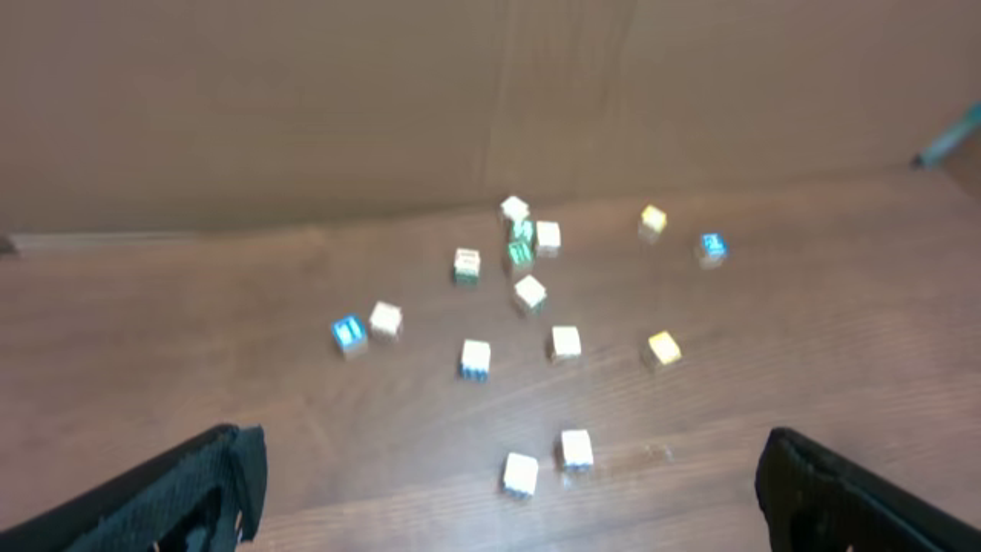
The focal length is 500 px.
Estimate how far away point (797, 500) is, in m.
0.082
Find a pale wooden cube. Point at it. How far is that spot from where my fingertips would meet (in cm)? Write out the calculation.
Where the fingertips would meet: pixel (487, 453), depth ≈ 9.5 cm
Pale wooden cube: pixel (577, 446), depth ≈ 53.0 cm
Ahead = object depth - fingertip depth = 53.0 - 9.5 = 43.5 cm
Right of the fingertips ≈ 9.1 cm
Down from the fingertips ≈ 14.7 cm
Distance = sqrt(ahead^2 + right^2 + down^2) = sqrt(43.5^2 + 9.1^2 + 14.7^2) = 46.8 cm
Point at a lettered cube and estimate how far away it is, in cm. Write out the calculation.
Pixel: (523, 465)
Edges: (516, 497), (523, 456)
Span in the image = sqrt((523 - 516)^2 + (497 - 456)^2) = 42 px
True span ≈ 4.1 cm
Distance = focal length * true span / span in the image = 500 * 4.1 / 42 = 48.8 cm
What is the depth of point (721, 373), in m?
0.631
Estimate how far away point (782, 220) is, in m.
0.803
